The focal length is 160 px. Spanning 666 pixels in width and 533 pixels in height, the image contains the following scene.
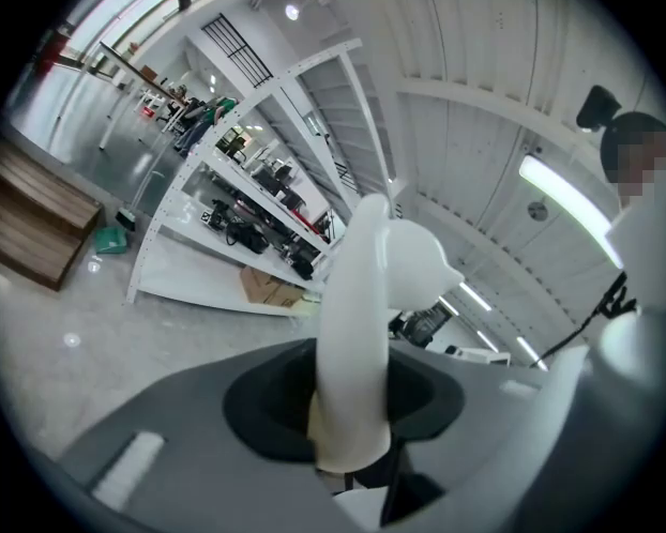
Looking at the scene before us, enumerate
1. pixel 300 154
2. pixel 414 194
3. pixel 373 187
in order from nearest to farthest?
1. pixel 300 154
2. pixel 373 187
3. pixel 414 194

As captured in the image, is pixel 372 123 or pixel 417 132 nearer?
pixel 372 123

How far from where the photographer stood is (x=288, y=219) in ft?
3.300

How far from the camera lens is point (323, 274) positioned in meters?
2.242

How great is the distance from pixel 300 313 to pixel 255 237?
1115 millimetres

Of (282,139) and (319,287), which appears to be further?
(319,287)

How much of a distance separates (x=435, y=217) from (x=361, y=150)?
2.236m

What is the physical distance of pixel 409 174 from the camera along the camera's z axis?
197.9 centimetres

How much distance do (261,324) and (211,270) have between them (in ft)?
2.233

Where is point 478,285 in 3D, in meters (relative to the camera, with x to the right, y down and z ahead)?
(3.223, 0.437, 2.841)

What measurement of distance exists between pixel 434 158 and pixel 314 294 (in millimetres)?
2301

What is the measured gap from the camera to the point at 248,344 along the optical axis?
45.49 inches

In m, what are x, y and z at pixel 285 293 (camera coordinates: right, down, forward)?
(-0.454, 0.261, 1.497)

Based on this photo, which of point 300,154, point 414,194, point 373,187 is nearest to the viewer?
point 300,154

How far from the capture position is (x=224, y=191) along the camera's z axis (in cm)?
279.0

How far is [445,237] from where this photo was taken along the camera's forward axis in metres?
2.738

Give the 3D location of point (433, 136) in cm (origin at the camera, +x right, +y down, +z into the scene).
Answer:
(111.7, -146.5, 132.1)

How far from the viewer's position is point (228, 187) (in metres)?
2.881

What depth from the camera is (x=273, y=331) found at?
151.8 centimetres

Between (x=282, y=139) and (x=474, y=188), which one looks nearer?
(x=282, y=139)

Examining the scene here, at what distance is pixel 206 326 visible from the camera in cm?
93.5

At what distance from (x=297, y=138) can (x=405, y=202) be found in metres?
2.221

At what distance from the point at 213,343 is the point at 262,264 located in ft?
2.120
